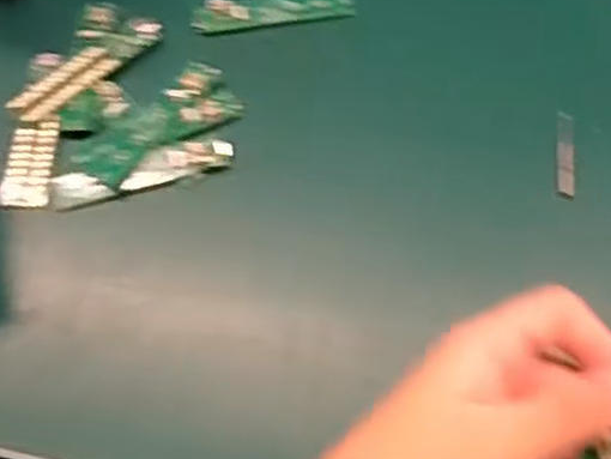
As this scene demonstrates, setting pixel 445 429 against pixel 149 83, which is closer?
pixel 445 429

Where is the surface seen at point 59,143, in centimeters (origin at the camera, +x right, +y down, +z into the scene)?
(-12.5, -4.6, 48.2)

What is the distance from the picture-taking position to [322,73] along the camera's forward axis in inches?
18.99

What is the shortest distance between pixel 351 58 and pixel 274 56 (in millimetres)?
42

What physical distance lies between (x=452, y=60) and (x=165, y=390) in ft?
0.751

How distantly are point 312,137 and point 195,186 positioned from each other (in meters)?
0.065

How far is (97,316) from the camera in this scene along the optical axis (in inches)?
17.52

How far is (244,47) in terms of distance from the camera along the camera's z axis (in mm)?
492

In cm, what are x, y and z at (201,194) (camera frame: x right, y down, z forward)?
(-5.2, -1.8, 46.5)

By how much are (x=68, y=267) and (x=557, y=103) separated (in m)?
0.269

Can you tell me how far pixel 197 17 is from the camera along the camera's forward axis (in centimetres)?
50.5

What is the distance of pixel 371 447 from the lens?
0.890 ft

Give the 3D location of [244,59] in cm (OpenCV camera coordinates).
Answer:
(-3.2, -9.4, 48.9)

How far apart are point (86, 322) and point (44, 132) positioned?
0.106 meters

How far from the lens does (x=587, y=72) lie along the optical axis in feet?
1.555

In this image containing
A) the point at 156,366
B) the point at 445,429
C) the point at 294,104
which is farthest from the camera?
the point at 294,104

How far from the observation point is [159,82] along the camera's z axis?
489 millimetres

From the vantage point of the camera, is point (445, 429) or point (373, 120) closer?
point (445, 429)

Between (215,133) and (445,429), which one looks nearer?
(445,429)

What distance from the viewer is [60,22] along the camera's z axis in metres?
0.528

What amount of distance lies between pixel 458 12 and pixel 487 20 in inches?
0.68

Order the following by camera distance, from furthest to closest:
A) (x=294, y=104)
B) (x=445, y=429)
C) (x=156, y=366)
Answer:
(x=294, y=104)
(x=156, y=366)
(x=445, y=429)

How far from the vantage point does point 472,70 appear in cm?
48.2
